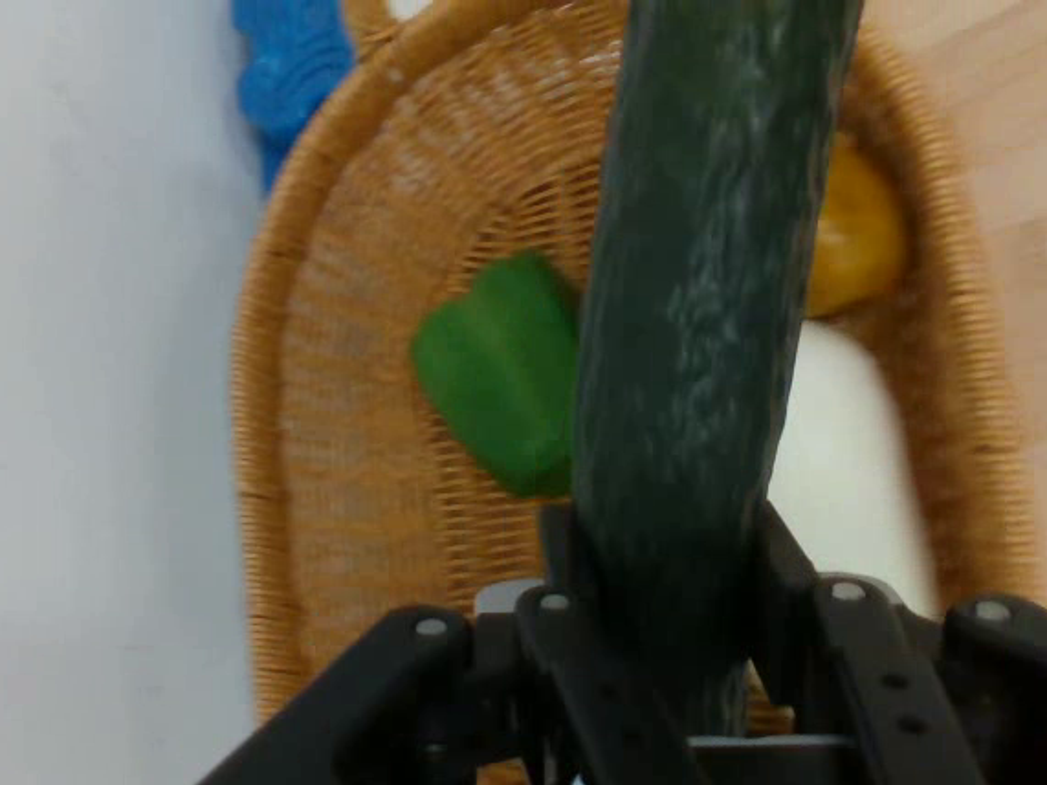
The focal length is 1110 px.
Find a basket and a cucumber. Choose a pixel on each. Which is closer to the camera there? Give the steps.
Basket: at (321, 442), depth ≈ 45.1 cm
Cucumber: at (706, 312), depth ≈ 15.3 cm
Comparison: 15.3 < 45.1
Closer: cucumber
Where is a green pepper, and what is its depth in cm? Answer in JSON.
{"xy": [505, 373], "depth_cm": 38.1}
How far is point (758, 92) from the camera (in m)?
0.14
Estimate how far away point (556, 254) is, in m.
0.44
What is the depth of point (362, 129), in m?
0.43
